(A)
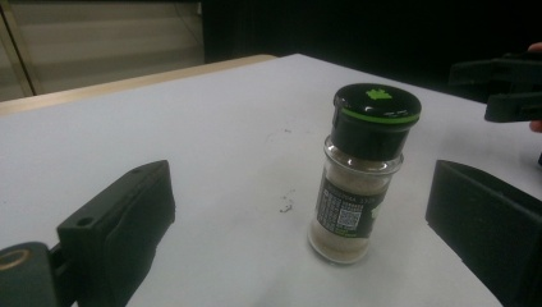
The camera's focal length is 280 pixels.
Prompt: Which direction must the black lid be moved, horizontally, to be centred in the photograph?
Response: left

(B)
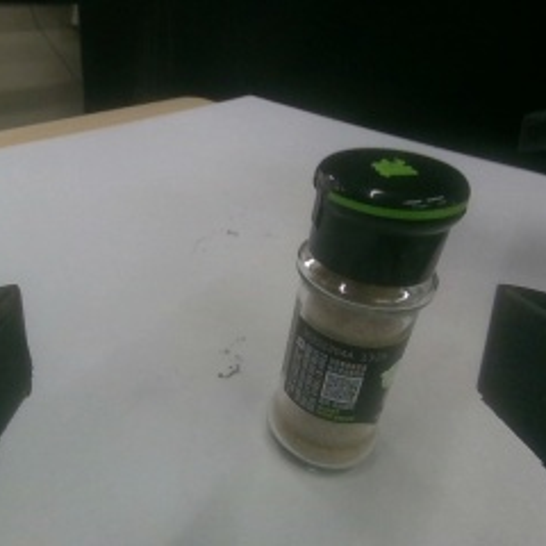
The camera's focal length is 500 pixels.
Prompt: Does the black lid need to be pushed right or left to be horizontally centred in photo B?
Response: left

